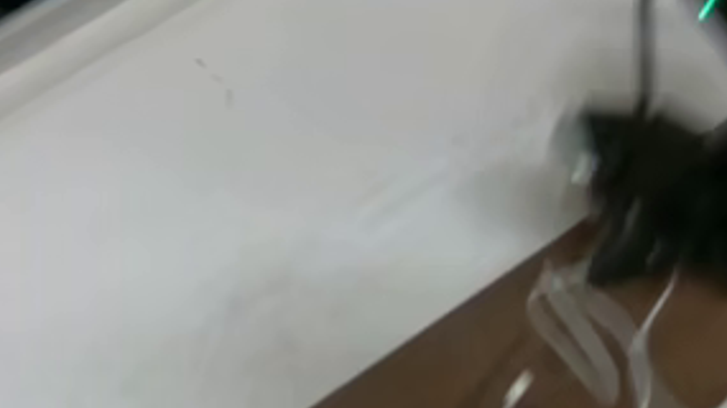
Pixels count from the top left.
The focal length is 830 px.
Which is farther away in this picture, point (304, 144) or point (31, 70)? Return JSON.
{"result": "point (304, 144)"}

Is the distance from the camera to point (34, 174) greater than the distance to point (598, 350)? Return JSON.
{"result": false}

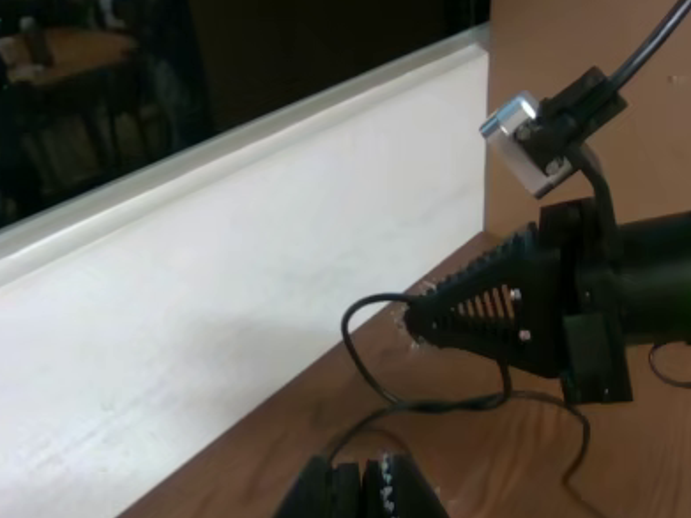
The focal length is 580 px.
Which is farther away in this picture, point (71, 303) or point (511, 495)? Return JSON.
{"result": "point (511, 495)"}

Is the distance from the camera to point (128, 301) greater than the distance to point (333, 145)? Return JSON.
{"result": false}

